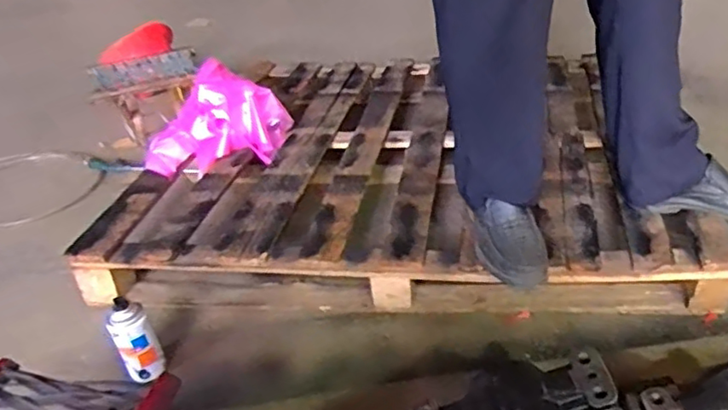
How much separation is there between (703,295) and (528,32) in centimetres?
55.2

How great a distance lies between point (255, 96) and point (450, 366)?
0.863 m

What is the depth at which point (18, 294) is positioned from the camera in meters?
1.351

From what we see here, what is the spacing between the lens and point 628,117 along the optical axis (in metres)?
0.962

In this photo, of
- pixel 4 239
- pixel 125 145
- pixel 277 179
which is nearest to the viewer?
pixel 277 179

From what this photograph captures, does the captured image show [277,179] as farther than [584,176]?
Yes

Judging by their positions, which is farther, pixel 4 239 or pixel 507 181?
pixel 4 239

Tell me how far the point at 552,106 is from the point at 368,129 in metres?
0.471

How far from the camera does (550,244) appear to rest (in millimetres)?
1071

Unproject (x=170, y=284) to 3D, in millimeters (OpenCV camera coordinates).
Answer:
(-379, 158, 1274)

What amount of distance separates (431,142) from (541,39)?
0.565m

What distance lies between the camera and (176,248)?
120.1 centimetres

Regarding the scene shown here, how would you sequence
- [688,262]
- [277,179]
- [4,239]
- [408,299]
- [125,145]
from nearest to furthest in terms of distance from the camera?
1. [688,262]
2. [408,299]
3. [277,179]
4. [4,239]
5. [125,145]

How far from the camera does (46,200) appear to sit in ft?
5.498

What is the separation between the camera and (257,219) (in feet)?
4.057

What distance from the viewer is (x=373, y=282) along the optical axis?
1102mm

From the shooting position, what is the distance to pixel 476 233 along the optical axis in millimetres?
1071

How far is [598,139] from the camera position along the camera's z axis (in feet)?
4.542

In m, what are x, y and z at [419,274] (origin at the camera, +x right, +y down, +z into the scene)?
(0.101, 0.119, 1.049)

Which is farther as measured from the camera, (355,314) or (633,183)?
(355,314)

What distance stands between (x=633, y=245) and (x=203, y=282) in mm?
821

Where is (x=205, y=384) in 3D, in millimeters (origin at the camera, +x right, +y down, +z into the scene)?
(-255, 298, 1050)

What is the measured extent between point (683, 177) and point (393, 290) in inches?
21.16
